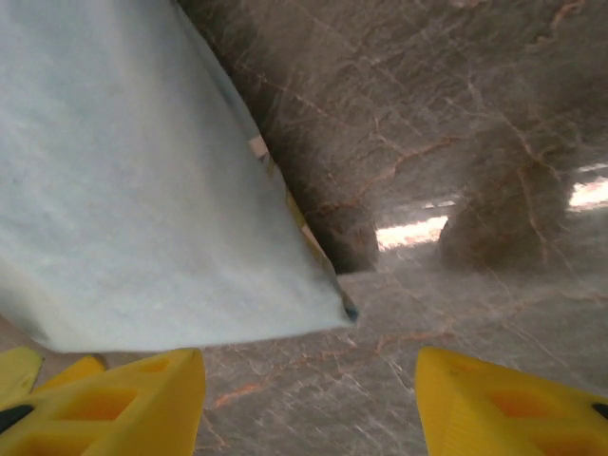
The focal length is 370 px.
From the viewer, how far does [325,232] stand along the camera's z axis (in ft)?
0.366

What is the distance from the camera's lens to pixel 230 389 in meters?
0.202

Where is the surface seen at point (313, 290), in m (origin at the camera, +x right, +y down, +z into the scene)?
(0.002, 0.018, 0.102)

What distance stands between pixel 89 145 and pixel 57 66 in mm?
21

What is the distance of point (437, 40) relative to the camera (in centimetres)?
7.2

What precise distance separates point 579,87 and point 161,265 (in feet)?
0.381

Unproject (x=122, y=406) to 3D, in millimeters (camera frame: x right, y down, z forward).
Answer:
(-36, 35, 72)

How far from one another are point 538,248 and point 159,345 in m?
0.133

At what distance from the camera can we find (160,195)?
0.337 feet

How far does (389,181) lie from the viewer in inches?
3.70

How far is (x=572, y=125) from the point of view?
0.236 feet

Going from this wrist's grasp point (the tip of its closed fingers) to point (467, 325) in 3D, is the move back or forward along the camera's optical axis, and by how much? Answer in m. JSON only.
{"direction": "forward", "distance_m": 0.018}

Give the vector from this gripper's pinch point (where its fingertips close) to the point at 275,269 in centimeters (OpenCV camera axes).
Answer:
(-0.9, -2.3, 0.9)

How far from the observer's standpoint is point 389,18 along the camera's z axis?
0.073m

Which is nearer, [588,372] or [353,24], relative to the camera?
[353,24]

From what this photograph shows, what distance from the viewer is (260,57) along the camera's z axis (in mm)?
88

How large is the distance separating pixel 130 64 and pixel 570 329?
0.129 meters

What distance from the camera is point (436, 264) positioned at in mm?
103

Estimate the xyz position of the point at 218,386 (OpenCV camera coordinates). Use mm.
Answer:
(-49, 89, 205)

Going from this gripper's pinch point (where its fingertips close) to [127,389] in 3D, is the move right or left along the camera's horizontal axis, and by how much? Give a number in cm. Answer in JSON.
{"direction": "left", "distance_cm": 3.5}

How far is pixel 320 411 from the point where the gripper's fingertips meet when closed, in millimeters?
101

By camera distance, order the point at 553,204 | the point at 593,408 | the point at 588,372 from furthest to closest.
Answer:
the point at 588,372, the point at 553,204, the point at 593,408

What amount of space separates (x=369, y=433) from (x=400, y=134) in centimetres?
14.8

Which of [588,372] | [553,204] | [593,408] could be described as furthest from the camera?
[588,372]

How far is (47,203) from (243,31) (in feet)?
0.285

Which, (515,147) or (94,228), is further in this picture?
(94,228)
